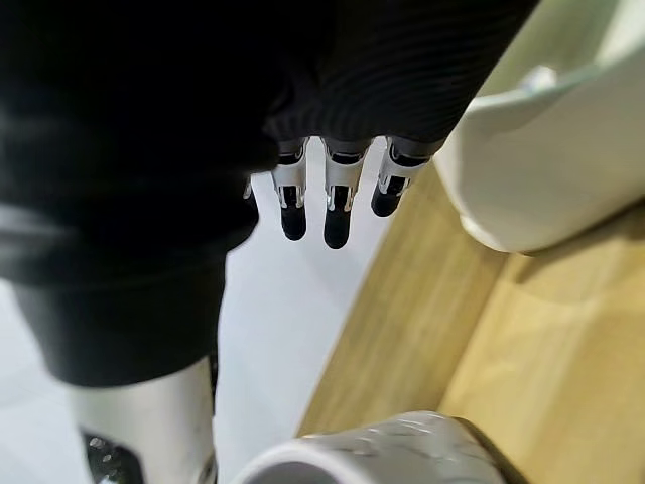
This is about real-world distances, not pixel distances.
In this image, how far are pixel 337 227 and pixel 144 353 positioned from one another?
10.8cm

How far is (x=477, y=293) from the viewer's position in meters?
0.186

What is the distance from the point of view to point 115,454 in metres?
0.060

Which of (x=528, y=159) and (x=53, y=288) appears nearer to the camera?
(x=53, y=288)

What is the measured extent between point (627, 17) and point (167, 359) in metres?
0.269

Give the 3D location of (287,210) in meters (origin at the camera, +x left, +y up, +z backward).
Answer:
(0.012, 0.020, -0.137)

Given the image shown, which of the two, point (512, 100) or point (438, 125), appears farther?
point (512, 100)

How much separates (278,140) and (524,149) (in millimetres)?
105

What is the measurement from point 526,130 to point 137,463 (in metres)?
0.152

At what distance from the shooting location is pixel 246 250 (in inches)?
11.55

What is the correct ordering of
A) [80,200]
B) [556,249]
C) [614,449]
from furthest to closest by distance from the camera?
1. [556,249]
2. [614,449]
3. [80,200]

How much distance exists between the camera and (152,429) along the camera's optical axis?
6.2 cm

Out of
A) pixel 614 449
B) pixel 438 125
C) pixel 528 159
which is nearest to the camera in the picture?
pixel 438 125

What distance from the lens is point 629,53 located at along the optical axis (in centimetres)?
8.5

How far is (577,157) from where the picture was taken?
0.113 m

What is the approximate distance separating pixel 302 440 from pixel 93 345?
0.097 meters

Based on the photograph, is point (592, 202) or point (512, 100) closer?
point (512, 100)

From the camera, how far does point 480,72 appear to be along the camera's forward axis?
5.7 centimetres

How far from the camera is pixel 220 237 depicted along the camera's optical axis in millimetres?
55

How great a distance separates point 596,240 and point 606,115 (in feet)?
0.197

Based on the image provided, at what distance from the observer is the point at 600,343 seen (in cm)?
11.2

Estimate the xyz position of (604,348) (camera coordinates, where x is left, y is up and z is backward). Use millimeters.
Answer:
(-105, -34, -110)

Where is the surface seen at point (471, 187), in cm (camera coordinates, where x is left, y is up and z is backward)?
(-7.2, 3.2, -14.1)
